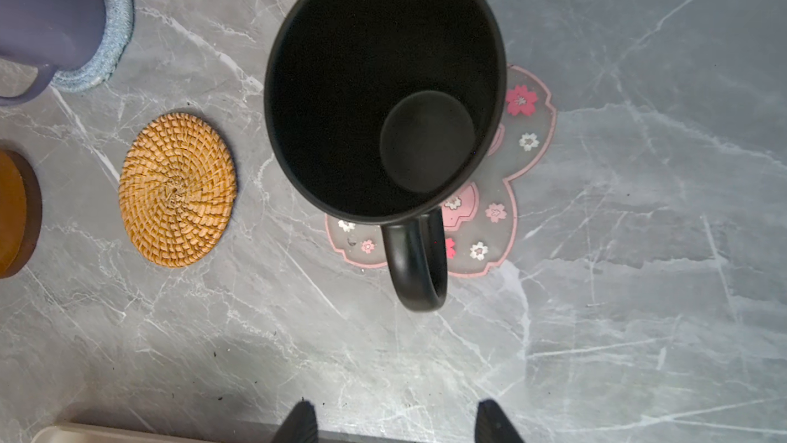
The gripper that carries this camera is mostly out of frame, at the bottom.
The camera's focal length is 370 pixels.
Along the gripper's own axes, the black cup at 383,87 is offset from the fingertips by 0 centimeters left, 5 centimeters up and 15 centimeters forward.
